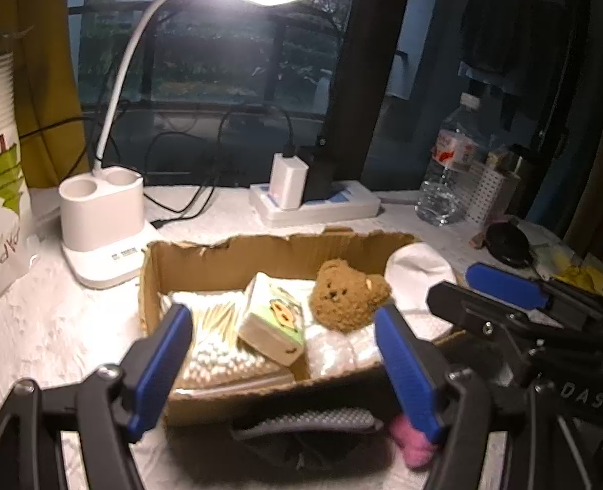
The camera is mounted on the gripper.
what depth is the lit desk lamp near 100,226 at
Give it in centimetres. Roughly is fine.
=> roughly 25 centimetres
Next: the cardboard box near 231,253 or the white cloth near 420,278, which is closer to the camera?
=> the cardboard box
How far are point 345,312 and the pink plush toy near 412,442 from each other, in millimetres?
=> roughly 112 millimetres
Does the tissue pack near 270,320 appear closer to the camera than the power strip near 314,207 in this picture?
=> yes
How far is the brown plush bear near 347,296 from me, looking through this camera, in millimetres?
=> roughly 239 millimetres
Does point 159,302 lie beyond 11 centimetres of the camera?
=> yes
